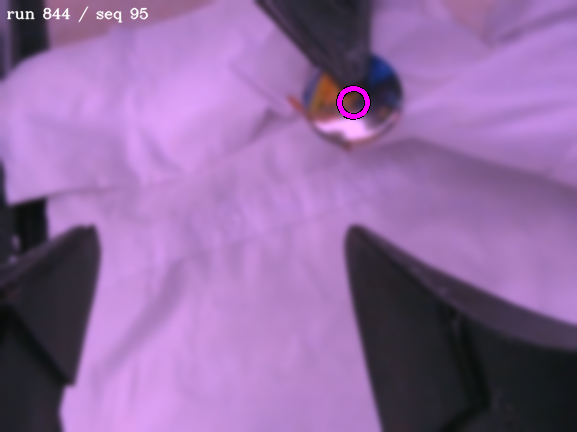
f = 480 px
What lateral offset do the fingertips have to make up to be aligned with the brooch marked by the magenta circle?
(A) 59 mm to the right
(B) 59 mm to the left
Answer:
(A) 59 mm to the right
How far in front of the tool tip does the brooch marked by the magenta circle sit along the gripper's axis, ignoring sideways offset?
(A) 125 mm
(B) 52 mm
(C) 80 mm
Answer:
(C) 80 mm
